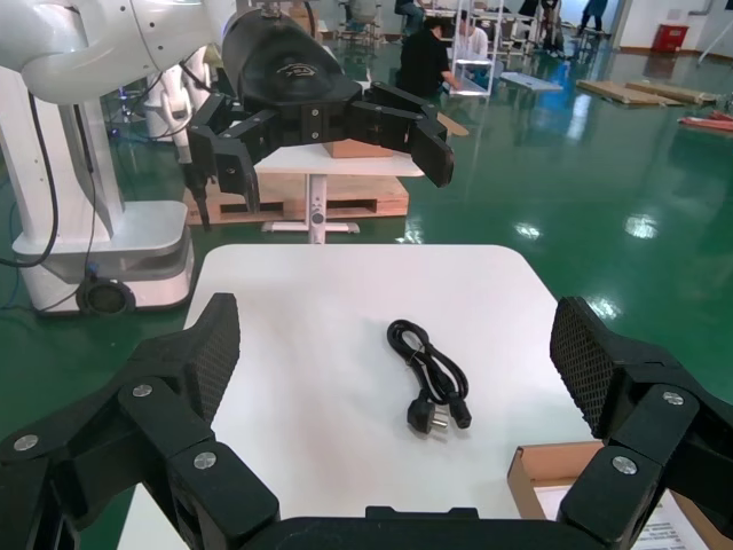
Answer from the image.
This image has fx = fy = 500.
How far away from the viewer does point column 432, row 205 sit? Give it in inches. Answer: 124.1 in
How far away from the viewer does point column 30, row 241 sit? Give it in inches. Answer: 63.1 in
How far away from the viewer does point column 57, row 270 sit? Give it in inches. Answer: 72.7 in
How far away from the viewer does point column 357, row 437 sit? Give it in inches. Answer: 22.6 in
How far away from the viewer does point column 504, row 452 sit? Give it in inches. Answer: 21.9 in
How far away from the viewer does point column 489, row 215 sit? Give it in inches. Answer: 119.1 in
